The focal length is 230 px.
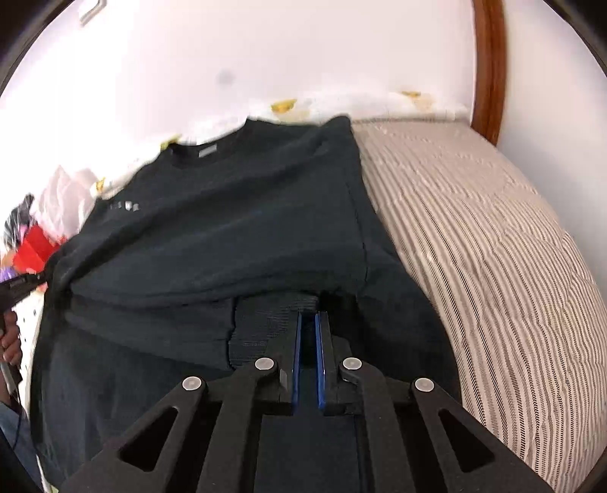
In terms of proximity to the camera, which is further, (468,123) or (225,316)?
(468,123)

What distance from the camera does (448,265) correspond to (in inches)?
6.37

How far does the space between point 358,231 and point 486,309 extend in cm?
11.7

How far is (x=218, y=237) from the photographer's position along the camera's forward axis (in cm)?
18.8

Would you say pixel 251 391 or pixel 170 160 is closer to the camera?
pixel 251 391

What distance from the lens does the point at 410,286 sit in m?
0.143

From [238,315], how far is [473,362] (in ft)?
0.531

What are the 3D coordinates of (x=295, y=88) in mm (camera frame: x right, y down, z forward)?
(-26, -325, 353)

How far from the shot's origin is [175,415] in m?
0.052

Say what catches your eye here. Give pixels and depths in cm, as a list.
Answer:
- sweatshirt [235, 228]: 19.2 cm
- striped quilt [493, 266]: 15.3 cm

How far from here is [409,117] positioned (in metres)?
0.339

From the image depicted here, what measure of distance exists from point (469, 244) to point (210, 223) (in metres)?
0.242

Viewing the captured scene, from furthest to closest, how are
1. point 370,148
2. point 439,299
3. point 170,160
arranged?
point 170,160 > point 370,148 > point 439,299

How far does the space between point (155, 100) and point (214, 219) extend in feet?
1.278

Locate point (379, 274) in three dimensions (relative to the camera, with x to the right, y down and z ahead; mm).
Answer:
(47, 9, 153)

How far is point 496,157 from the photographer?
25.2cm

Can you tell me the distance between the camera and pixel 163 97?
32.5 centimetres

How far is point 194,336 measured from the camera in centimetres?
14.6
